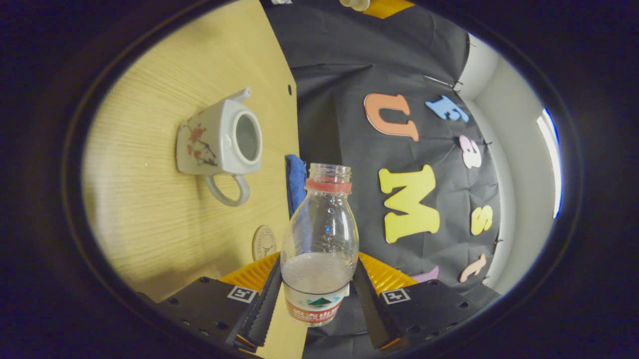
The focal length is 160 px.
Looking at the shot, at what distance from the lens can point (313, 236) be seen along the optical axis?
105 mm

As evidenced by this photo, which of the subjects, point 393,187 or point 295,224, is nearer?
point 295,224

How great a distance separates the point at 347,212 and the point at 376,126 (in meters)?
0.72

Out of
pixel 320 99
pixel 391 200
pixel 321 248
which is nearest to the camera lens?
pixel 321 248

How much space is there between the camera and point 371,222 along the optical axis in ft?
2.02

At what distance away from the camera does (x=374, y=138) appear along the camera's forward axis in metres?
0.69

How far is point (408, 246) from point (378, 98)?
0.86 meters

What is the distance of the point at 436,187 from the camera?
63.2 cm

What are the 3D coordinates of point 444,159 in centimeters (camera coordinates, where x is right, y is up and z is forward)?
(66.1, 14.5, 66.7)

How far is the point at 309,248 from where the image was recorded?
10.3cm

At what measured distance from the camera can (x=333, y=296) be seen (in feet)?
0.32

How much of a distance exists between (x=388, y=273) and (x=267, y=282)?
87 mm

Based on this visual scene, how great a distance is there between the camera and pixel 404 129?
2.326 ft

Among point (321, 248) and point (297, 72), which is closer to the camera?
point (321, 248)

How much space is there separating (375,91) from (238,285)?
1.01m

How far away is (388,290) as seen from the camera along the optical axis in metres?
0.07

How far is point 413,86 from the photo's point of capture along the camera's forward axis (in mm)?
759

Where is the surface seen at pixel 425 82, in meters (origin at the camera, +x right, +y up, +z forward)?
(0.783, 0.854, 0.767)

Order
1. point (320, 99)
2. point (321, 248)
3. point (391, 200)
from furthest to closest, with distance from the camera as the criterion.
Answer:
point (320, 99), point (391, 200), point (321, 248)

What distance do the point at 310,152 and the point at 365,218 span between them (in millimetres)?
391

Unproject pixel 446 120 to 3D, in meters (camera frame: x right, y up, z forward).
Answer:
(0.816, 0.461, 0.729)

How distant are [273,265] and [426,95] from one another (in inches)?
49.02

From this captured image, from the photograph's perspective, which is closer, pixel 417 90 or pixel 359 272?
pixel 359 272
